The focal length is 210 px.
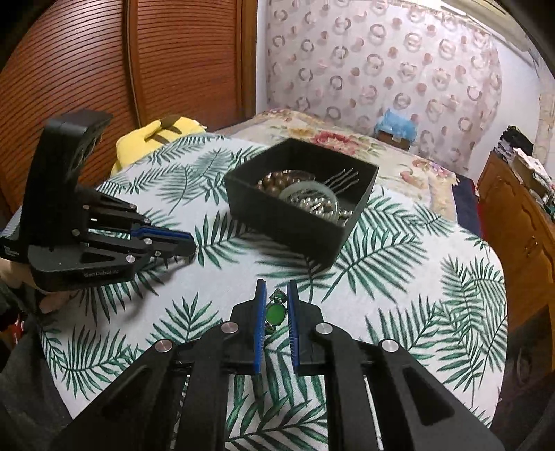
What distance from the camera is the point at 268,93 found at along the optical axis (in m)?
1.964

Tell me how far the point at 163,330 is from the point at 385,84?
83.79 inches

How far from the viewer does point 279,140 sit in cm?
104.6

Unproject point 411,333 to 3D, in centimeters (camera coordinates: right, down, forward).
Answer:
(12.1, 8.9, 14.8)

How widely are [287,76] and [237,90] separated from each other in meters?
0.979

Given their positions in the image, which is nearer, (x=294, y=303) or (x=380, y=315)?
(x=294, y=303)

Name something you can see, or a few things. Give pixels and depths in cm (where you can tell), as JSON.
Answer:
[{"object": "yellow plush", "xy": [156, 137], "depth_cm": 59.9}, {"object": "green-stone pendant", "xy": [276, 314]}, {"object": "wooden wardrobe", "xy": [104, 69]}, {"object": "pale bangle", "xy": [309, 193]}]

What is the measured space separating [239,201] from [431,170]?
1246 millimetres

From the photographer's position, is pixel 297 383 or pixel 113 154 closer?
pixel 297 383

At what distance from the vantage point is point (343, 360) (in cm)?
6.0

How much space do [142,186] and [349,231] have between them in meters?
0.313

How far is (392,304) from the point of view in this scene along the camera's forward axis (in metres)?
0.169

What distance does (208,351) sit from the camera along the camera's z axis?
0.212ft

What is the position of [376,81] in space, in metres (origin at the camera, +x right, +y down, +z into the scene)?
(0.886, -1.354, 1.378)

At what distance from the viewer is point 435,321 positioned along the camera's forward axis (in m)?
0.151

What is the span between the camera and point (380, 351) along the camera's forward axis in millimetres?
63

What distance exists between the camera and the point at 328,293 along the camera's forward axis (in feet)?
0.589

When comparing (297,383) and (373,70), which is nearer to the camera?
(297,383)
